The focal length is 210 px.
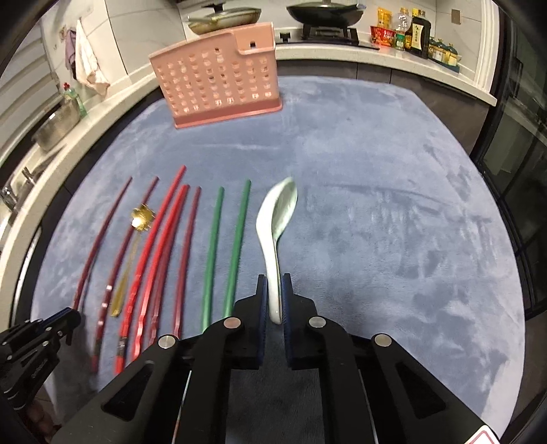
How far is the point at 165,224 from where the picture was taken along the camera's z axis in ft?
0.636

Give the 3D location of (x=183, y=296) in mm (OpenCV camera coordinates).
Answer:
(-73, 53, 151)

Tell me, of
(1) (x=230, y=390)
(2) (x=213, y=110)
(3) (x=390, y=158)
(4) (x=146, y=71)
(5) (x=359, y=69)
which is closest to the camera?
(1) (x=230, y=390)

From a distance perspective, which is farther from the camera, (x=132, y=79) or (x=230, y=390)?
(x=132, y=79)

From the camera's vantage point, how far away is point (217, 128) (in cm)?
28.4

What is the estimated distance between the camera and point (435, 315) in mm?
117

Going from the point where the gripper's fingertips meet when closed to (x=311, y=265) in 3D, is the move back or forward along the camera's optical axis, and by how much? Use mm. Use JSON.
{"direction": "forward", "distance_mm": 26}

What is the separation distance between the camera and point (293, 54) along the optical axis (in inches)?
18.54

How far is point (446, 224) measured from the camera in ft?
0.514

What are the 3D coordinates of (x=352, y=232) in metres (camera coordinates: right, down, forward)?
(0.064, 0.002, 0.166)

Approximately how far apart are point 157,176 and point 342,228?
0.232 m

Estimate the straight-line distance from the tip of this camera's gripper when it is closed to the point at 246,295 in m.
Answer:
0.032

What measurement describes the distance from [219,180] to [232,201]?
37 millimetres

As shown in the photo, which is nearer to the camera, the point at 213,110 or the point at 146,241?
the point at 146,241

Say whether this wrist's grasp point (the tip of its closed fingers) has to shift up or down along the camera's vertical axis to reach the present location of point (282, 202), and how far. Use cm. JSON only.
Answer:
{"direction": "up", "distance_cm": 5.8}

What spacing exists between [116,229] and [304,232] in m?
0.215

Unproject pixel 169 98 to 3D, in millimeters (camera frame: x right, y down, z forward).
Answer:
(-169, -209, 260)

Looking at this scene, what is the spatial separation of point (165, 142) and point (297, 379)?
1.146 ft

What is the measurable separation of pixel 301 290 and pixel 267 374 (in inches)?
2.55

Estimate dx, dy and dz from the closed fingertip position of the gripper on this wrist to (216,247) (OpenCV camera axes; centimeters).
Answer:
(-5.0, -2.2, 4.4)

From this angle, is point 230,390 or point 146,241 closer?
point 230,390

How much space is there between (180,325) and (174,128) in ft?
1.068

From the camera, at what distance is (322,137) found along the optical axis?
0.241 meters

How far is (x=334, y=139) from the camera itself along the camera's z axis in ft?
0.779

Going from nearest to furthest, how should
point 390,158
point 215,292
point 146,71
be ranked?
point 215,292
point 390,158
point 146,71

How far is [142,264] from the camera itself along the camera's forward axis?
0.167 meters

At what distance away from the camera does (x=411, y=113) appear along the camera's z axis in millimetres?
275
